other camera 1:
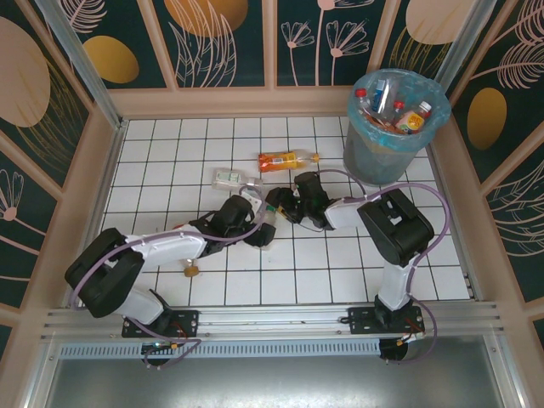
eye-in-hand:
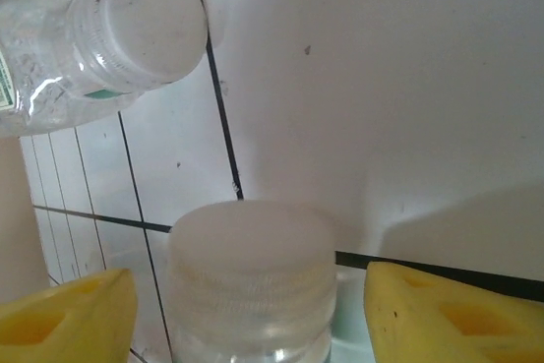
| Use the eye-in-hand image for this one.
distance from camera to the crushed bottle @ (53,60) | 14.0 cm |
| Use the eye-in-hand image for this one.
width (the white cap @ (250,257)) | 4.3 cm |
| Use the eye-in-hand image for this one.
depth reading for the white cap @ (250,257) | 9.5 cm |
